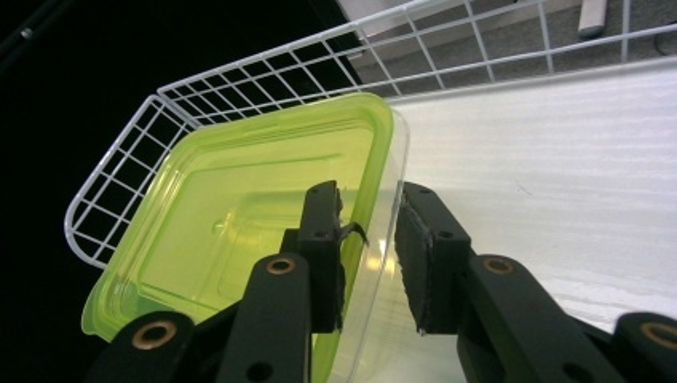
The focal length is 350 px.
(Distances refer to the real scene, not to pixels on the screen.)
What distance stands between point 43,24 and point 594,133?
1219 mm

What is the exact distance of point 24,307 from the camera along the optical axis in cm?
94.7

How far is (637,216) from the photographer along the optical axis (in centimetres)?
10.7

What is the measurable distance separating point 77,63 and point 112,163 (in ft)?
0.978

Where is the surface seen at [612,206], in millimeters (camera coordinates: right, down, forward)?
(89, 5, 112)

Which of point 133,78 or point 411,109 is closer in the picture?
point 411,109

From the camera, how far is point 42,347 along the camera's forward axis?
0.982 meters

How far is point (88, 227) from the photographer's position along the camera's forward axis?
105.1cm

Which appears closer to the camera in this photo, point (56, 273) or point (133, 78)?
point (56, 273)

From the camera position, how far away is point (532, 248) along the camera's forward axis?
0.386 feet

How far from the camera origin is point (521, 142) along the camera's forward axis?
141 millimetres

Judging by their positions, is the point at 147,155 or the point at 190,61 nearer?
the point at 147,155

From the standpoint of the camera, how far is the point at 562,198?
121 millimetres

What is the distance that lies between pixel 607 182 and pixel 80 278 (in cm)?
130.6

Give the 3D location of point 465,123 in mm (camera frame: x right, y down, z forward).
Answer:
(59, -31, 162)

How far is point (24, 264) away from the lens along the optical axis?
940 millimetres

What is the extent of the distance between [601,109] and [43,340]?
1.348 meters

